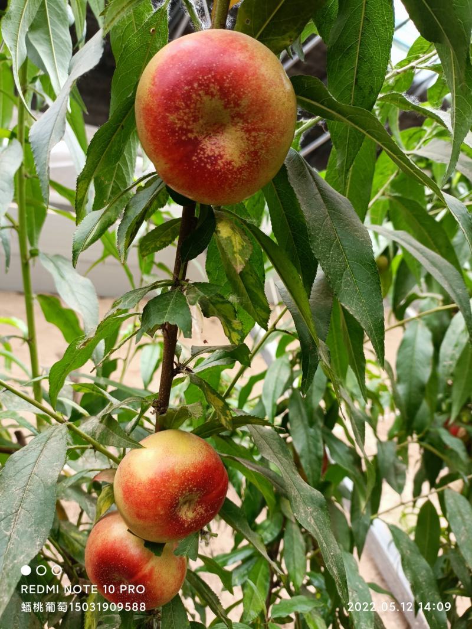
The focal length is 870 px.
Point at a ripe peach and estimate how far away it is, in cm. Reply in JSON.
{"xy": [215, 116], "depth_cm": 34.7}
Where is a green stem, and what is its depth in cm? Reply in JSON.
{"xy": [24, 244], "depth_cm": 65.9}
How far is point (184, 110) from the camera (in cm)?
34.4
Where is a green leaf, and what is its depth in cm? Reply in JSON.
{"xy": [340, 247], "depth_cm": 39.5}
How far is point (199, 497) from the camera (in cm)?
38.6
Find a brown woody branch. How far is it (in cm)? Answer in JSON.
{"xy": [171, 328], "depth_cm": 39.7}
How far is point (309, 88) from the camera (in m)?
0.39
